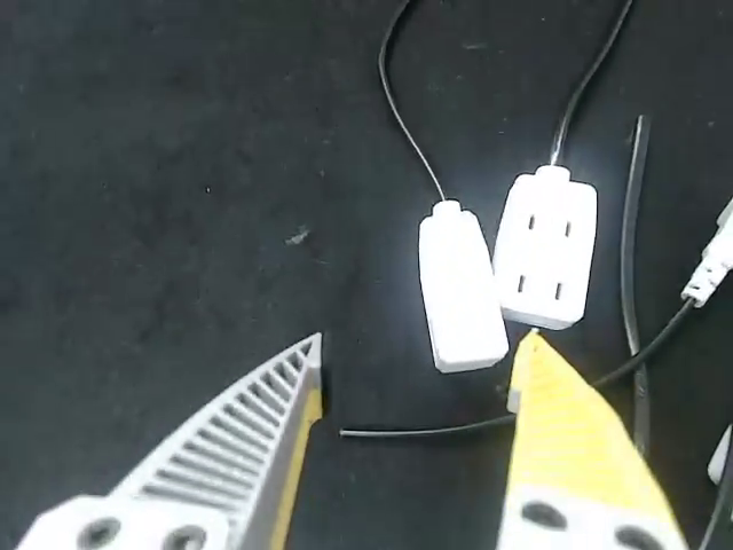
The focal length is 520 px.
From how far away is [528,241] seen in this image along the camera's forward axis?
6.52 inches

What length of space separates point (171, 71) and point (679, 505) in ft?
0.78

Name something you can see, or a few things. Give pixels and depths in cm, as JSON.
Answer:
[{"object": "plain-faced block", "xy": [458, 292], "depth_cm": 15.5}, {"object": "slotted outlet", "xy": [548, 264], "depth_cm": 16.3}]

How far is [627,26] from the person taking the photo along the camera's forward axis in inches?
8.04

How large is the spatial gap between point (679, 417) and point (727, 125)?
0.11m

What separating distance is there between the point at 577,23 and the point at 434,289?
13.0 cm

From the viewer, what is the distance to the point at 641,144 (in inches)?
7.50

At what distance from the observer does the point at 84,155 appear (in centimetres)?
20.5

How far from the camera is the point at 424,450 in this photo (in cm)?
16.9

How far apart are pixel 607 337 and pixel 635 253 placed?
31mm

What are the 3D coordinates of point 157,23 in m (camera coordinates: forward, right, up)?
(0.219, -0.082, 0.102)

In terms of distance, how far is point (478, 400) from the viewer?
17.2 cm

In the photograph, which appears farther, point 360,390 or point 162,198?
point 162,198

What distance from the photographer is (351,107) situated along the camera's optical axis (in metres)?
0.20

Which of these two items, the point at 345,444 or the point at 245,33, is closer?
the point at 345,444

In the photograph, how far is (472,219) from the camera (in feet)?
0.54

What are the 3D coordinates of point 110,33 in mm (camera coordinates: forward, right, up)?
(219, -102, 98)
